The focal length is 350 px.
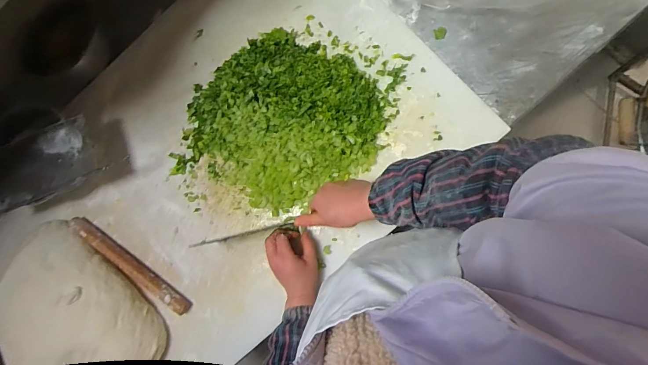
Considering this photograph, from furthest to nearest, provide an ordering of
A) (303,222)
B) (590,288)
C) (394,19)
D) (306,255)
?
(394,19), (306,255), (303,222), (590,288)

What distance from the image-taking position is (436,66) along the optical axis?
24.37 inches

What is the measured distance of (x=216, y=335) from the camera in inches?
24.08

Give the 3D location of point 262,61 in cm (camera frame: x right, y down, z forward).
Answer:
(-11.2, -21.9, 63.6)

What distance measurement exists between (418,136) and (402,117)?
4.3cm

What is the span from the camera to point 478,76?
62.2 cm

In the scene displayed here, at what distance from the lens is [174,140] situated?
748 millimetres

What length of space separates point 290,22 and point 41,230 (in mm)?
599

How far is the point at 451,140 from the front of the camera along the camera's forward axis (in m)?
0.605

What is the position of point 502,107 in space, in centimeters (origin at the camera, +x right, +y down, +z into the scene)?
(31.2, -13.2, 61.3)

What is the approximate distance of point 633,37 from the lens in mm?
1190

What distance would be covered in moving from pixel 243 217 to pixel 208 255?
0.090 meters

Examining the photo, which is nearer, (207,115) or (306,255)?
(306,255)

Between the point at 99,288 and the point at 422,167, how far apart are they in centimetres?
56.0

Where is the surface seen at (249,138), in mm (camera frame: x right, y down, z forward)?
(-136, -80, 638)

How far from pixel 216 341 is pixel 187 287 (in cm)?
10.8

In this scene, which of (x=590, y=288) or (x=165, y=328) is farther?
(x=165, y=328)

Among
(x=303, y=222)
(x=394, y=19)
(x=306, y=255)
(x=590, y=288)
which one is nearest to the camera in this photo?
(x=590, y=288)

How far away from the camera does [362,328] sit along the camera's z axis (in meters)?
0.252

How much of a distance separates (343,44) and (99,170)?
0.517 meters

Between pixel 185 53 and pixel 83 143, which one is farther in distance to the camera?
pixel 185 53

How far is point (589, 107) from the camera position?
3.770 ft

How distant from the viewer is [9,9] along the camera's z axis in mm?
443
